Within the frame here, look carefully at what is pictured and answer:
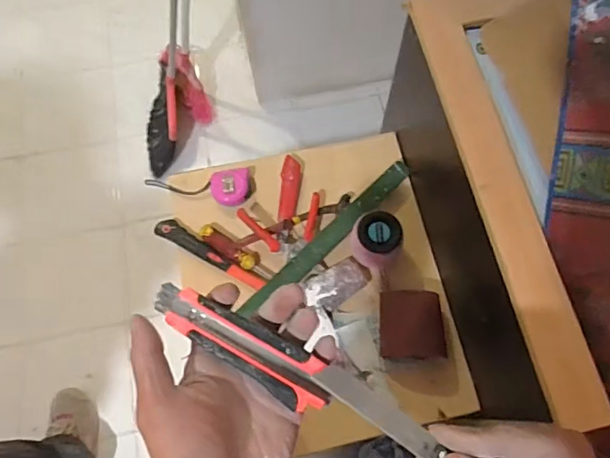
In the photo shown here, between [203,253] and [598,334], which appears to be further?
[203,253]

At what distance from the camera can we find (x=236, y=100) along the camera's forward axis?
1703 millimetres

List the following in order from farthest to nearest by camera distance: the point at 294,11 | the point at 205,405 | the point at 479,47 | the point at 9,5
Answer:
1. the point at 9,5
2. the point at 294,11
3. the point at 479,47
4. the point at 205,405

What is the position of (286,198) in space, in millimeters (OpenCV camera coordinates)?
(-32, -54, 888)

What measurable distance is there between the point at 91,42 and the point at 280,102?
30.03 inches

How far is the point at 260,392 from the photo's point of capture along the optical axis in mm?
353

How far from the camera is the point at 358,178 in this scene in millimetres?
897

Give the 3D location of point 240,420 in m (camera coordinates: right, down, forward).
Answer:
(-0.042, 0.127, 0.338)

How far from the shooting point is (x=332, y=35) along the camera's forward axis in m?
1.444

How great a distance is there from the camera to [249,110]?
1712 mm

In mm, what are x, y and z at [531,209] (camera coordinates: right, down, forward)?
(279, -24, 610)

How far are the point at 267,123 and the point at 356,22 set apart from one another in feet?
1.502

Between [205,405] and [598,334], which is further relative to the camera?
[598,334]

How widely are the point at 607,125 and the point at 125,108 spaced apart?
59.50 inches

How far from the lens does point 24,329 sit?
146.4cm

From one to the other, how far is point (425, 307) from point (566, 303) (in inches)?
9.74

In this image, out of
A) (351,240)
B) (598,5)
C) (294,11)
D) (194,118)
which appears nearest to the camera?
(598,5)

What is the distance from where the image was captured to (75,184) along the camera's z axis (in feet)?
5.256

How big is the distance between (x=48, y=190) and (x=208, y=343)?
4.750ft

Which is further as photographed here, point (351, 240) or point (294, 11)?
point (294, 11)

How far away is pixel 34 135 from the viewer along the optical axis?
1.687 m

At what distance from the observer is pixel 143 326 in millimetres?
337

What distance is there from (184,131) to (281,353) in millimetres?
1404
